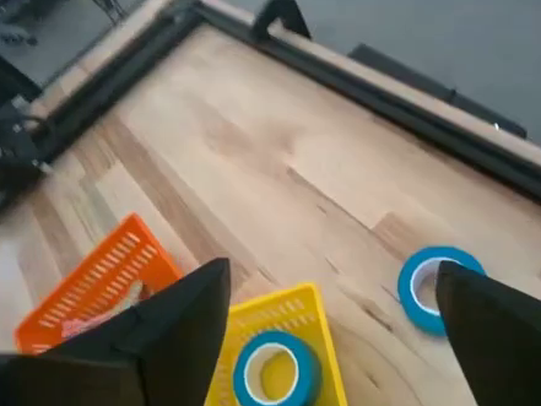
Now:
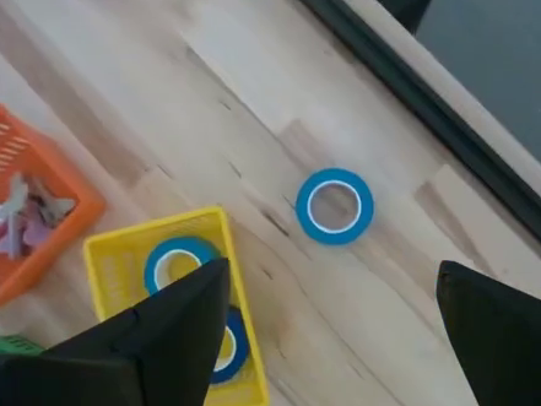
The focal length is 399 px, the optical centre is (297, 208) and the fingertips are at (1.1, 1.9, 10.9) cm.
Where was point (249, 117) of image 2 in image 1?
[344, 216]
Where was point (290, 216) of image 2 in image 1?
[391, 307]
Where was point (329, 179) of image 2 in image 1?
[430, 256]
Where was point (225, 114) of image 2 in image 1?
[321, 217]
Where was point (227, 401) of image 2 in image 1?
out of view
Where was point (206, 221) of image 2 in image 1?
[301, 307]
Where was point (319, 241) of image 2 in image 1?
[428, 330]
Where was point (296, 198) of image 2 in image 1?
[396, 282]
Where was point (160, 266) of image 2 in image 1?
[251, 365]
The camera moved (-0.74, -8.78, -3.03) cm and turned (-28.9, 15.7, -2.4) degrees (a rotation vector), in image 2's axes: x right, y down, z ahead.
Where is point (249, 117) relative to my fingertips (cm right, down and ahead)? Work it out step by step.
Match in image 1: (344, 216)
Lens distortion: small
Without the rotation = (344, 216) rotated by (28.9, -15.7, 2.4) degrees = (235, -4)
Parallax in y = -4 − 117 = -121 px
Pixels from centre = -4 − 208 = -212 px
Depth = (focal length × move down − pixels from centre × move ahead) ÷ parallax = (399 × (-8.78) − (-212) × (-3.03)) ÷ (-121) = (-3503.22 − 642.36) ÷ (-121) = -4145.58 ÷ (-121) = 34.3 cm
Right of the camera = (x − centre x) × depth ÷ focal length = (249 − 297) × 34.3 ÷ 399 = -4.1 cm
Down from the camera = (y − centre y) × depth ÷ focal length = (117 − 208) × 34.3 ÷ 399 = -7.8 cm
From the fingertips = (right, down, depth) − fingertips = (-4.1, -7.8, 34.3) − (1.1, 1.9, 10.9) = (-5.2, -9.7, 23.4) cm
Between the fingers? no
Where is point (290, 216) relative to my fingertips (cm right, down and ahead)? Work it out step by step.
Match in image 1: (391, 307)
Lens distortion: small
Without the rotation = (391, 307) rotated by (28.9, -15.7, 2.4) degrees = (278, 102)
Parallax in y = 102 − 216 = -114 px
Pixels from centre = 102 − 208 = -106 px
Depth = (focal length × move down − pixels from centre × move ahead) ÷ parallax = (399 × (-8.78) − (-106) × (-3.03)) ÷ (-114) = (-3503.22 − 321.18) ÷ (-114) = -3824.4 ÷ (-114) = 33.5 cm
Right of the camera = (x − centre x) × depth ÷ focal length = (290 − 297) × 33.5 ÷ 399 = -0.6 cm
Down from the camera = (y − centre y) × depth ÷ focal length = (216 − 208) × 33.5 ÷ 399 = 0.7 cm
From the fingertips = (right, down, depth) − fingertips = (-0.6, 0.7, 33.5) − (1.1, 1.9, 10.9) = (-1.7, -1.2, 22.6) cm
Between the fingers? no
